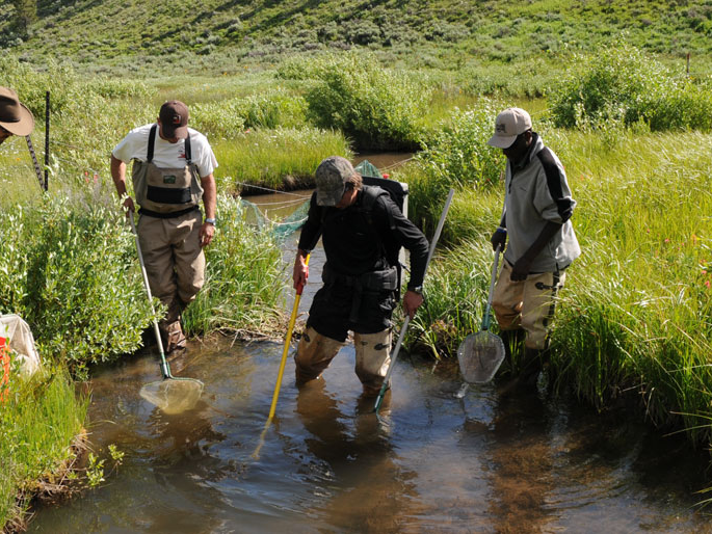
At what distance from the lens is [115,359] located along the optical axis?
6.34 metres

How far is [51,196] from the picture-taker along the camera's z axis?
5716 millimetres

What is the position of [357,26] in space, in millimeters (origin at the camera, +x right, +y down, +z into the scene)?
(-17, -20796, 62433)

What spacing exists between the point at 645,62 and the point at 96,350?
520 inches

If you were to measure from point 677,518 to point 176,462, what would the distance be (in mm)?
3085

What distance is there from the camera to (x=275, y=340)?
7221 mm

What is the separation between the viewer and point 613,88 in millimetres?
14722

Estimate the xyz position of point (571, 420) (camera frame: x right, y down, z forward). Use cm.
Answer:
(159, 115, 562)

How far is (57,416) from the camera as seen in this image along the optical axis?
4.35 m

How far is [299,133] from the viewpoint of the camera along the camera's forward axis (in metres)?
16.3

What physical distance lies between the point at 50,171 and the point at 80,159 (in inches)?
131

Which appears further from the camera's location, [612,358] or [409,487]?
[612,358]

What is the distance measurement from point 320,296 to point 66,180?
12.1 ft

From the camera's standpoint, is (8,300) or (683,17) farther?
(683,17)

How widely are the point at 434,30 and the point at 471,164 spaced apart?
4913cm

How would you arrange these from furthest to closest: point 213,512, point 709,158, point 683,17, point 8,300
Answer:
point 683,17 → point 709,158 → point 8,300 → point 213,512

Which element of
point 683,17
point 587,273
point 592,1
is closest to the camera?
point 587,273

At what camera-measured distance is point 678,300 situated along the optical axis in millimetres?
5457

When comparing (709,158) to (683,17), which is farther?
(683,17)

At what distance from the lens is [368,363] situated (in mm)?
5470

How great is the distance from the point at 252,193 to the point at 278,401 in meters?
8.87

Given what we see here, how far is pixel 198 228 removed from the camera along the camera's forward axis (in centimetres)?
632

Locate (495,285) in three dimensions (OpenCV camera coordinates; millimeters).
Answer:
(1128, 151, 6107)
